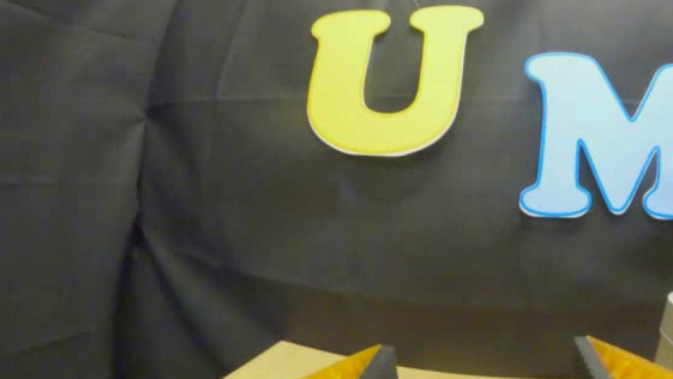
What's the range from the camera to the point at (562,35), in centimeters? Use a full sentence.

The distance between the lens and the point at (562,35) is 56.6 cm.

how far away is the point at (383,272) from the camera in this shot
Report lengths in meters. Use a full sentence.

Seen from the camera, the point at (383,272) lies at a depth of 0.706 m.

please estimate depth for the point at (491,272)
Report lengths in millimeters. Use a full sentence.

The point at (491,272) lies at roughly 630 mm from the camera.

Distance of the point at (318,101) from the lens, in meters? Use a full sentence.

The depth of the point at (318,101) is 0.743 m.

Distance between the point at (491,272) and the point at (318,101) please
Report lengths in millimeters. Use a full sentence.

The distance from the point at (491,272) to the point at (318,101) is 493 mm.

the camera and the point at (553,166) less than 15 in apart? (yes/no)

No

